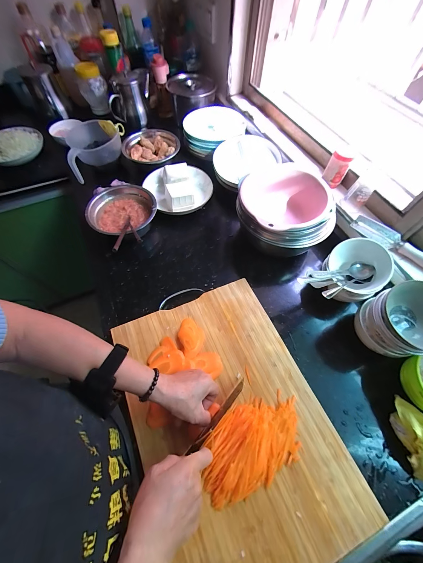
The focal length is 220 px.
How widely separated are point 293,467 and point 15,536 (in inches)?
13.86

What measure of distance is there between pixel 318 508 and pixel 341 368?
299mm

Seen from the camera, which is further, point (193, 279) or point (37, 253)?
point (37, 253)

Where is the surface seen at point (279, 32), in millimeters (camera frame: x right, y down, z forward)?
(218, -802, 717)

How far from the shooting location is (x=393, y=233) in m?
0.474

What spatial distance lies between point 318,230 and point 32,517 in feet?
1.785

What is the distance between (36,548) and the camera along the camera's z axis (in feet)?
0.513

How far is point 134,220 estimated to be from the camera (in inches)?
22.79

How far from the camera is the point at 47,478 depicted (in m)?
0.178

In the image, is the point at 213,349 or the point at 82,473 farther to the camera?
the point at 213,349

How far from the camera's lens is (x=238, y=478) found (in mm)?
323

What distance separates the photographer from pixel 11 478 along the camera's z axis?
156 mm

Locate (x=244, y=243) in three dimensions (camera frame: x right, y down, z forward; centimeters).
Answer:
(8.7, -10.1, 59.1)

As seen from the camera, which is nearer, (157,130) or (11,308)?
(11,308)

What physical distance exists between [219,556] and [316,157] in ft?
2.689

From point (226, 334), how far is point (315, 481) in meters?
0.263

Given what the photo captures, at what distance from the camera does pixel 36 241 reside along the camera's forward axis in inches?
33.84

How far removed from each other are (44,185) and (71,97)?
442mm

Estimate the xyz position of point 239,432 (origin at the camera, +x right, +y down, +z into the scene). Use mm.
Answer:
(44, 237, 348)

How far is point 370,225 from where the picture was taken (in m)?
0.490

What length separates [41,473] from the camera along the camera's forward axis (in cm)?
17.5

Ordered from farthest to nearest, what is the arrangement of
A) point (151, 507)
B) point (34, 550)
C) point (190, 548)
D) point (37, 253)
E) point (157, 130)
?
1. point (37, 253)
2. point (157, 130)
3. point (190, 548)
4. point (151, 507)
5. point (34, 550)

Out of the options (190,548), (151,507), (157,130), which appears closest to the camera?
(151,507)
